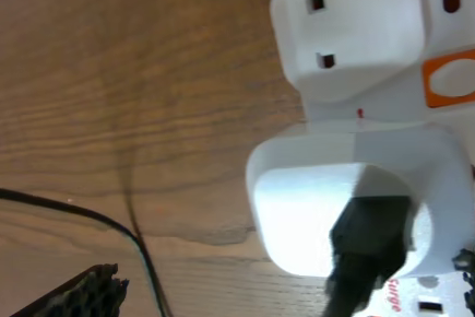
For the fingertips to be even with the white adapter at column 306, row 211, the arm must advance 0.7in.
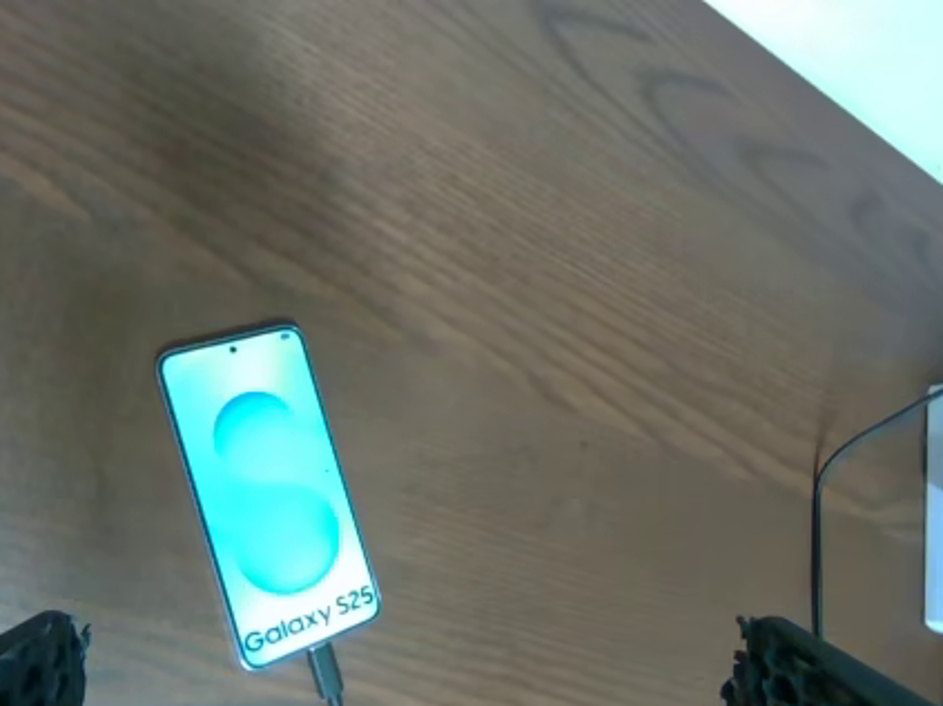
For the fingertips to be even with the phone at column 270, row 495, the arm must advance 8.1in.
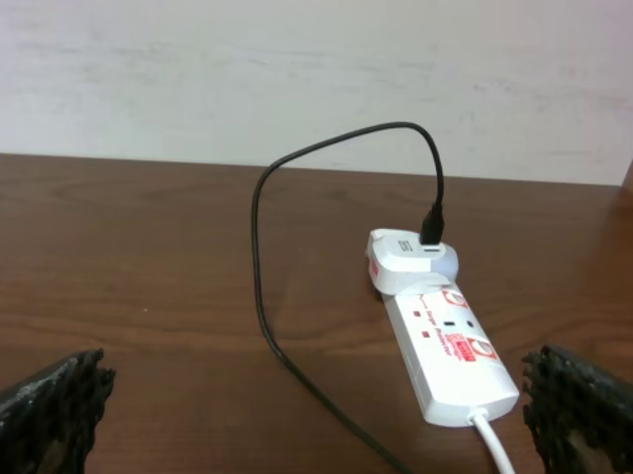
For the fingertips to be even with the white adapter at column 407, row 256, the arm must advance 9.2in.
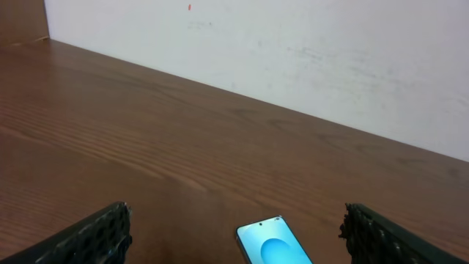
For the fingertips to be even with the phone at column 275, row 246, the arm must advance 4.4in.
